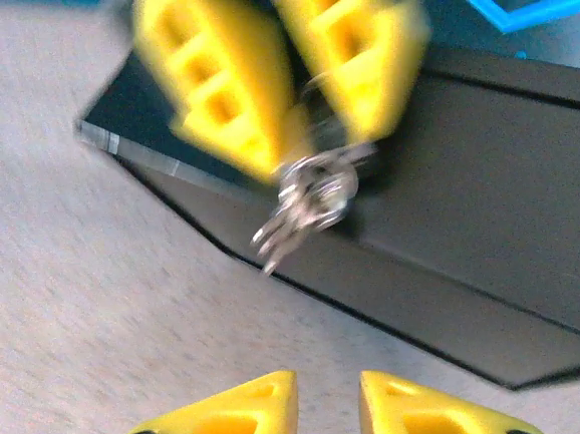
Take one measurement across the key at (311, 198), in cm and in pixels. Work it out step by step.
True span ≈ 2.4 cm
Endpoints: (286, 166), (331, 225)
Span in the image = sqrt((331 - 286)^2 + (225 - 166)^2) = 74 px
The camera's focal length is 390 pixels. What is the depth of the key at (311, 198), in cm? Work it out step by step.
Depth = focal length * true span / span in the image = 390 * 2.4 / 74 = 12.6 cm
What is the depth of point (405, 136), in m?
0.138
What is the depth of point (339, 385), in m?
0.311
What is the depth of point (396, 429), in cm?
6.4
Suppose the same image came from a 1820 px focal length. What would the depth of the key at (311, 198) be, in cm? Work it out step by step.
Depth = focal length * true span / span in the image = 1820 * 2.4 / 74 = 59.0 cm
